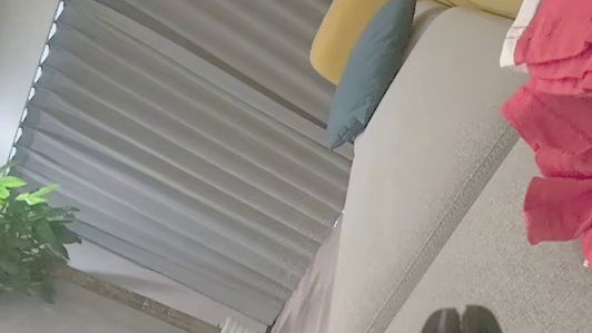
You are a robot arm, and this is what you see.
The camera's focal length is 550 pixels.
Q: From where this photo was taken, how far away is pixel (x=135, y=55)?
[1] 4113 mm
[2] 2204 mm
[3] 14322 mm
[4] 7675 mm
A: [1]
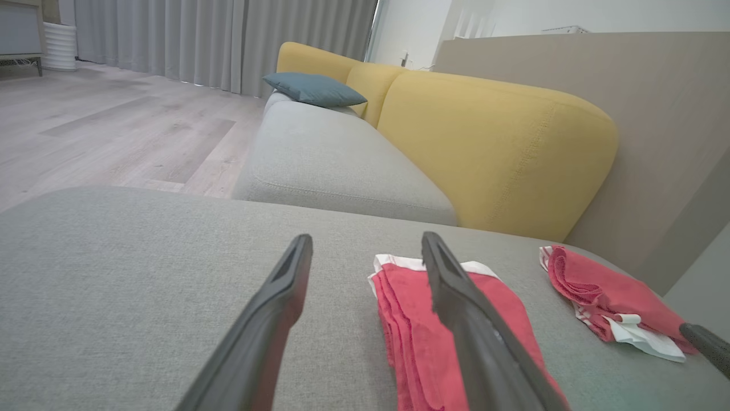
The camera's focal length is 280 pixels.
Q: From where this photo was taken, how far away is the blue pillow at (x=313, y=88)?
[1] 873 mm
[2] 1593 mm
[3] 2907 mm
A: [2]
